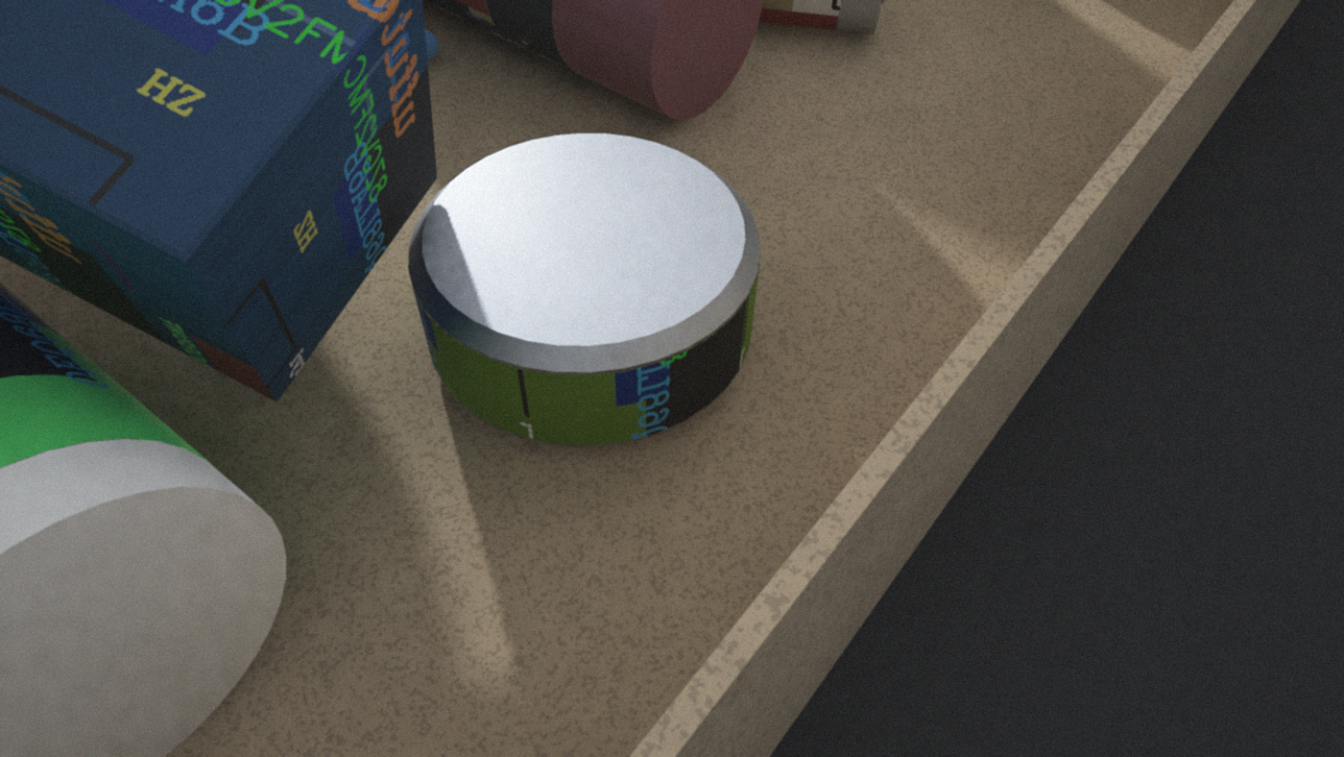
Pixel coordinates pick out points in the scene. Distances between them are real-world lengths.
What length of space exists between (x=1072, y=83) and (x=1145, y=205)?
93 mm

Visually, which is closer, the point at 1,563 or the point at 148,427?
the point at 1,563

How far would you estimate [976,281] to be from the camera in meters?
0.266

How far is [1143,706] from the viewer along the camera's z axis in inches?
7.46

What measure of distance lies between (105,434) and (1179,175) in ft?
1.012

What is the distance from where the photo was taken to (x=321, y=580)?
0.201m

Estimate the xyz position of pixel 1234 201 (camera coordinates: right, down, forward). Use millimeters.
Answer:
(178, -56, 296)

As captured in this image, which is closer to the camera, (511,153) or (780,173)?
(511,153)

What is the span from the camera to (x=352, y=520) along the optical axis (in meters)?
0.211

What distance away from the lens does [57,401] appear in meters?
0.154

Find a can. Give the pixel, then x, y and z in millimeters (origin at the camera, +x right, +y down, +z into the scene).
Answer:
(586,288), at (-19, -20, 211)

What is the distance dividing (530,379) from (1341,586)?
0.186m

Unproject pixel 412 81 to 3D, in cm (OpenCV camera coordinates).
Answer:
(-5.2, -6.0, 18.8)

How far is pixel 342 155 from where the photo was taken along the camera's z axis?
175 mm

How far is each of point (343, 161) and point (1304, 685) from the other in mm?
219

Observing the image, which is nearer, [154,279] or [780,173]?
[154,279]

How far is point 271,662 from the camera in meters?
0.189

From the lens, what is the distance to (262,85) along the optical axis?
15.4cm
